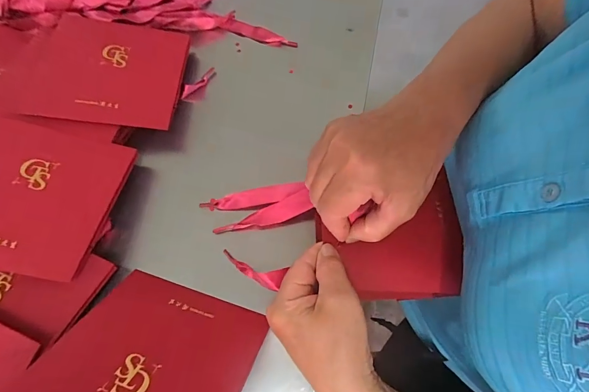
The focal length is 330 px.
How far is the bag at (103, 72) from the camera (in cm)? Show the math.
Edges: (20, 65), (181, 87)
True span ≈ 17.8 cm
Apparent span = sqrt((181 - 20)^2 + (87 - 65)^2) = 162 px
Depth = focal length * true span / apparent span = 330 * 17.8 / 162 = 36.3 cm
